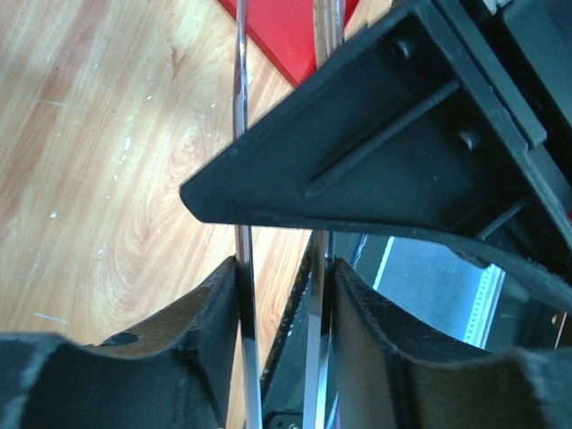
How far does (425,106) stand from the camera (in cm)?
10.0

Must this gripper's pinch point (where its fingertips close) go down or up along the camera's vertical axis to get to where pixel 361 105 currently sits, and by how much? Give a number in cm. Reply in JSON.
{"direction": "up", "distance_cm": 4.9}

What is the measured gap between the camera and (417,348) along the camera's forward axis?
0.069 metres

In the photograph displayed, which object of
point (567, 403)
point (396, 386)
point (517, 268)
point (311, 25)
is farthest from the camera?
point (311, 25)

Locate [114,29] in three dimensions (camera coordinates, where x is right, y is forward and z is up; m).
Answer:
(-0.119, 0.268, 0.129)

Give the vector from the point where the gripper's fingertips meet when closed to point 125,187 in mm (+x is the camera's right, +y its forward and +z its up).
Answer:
(-118, 137, 39)

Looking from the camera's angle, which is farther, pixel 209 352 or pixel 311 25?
pixel 311 25

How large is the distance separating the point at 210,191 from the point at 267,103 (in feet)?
0.885

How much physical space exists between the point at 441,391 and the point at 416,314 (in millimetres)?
583

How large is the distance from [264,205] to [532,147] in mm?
73

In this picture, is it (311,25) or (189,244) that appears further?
(311,25)

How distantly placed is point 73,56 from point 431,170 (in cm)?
24.8

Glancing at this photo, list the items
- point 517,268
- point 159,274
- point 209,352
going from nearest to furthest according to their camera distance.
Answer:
point 209,352, point 517,268, point 159,274

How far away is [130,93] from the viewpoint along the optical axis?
0.280 metres

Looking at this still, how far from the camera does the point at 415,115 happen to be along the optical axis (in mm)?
102

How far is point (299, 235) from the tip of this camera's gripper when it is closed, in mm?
262

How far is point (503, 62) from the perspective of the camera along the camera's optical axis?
0.100m

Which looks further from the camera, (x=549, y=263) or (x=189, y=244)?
(x=189, y=244)

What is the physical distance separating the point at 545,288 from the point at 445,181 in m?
0.040

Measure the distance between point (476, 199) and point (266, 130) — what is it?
6.4 cm

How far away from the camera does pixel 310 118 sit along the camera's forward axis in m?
0.108

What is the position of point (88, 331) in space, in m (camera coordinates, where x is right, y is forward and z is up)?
(-0.144, 0.281, -0.085)

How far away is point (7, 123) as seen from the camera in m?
0.235

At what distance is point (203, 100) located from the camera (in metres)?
0.319

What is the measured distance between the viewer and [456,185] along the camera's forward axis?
0.368 feet

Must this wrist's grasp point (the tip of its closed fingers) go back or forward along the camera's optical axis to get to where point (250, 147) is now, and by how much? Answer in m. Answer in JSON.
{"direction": "back", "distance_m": 0.040}

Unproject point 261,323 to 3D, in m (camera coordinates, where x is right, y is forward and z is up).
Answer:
(-0.025, 0.390, -0.111)
